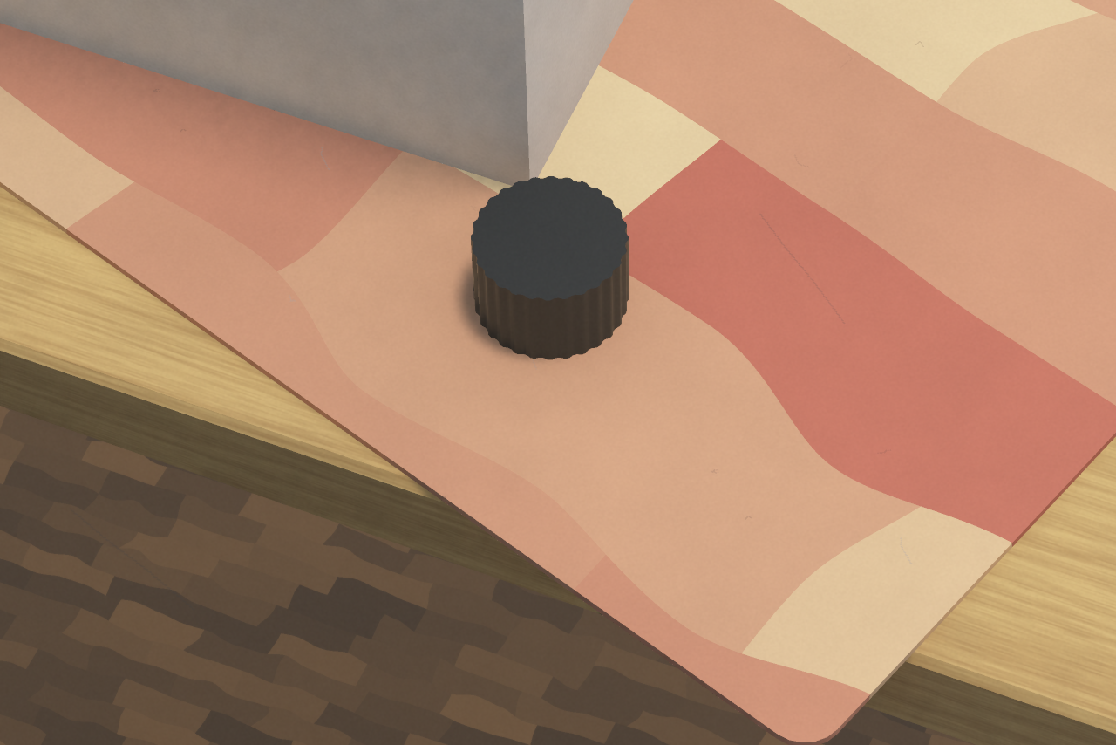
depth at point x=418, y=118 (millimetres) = 926
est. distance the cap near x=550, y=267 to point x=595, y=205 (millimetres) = 21
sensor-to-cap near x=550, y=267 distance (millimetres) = 888
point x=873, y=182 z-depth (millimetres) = 930
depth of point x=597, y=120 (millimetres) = 943
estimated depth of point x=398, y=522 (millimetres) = 898
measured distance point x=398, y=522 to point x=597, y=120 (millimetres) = 115
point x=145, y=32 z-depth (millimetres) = 943
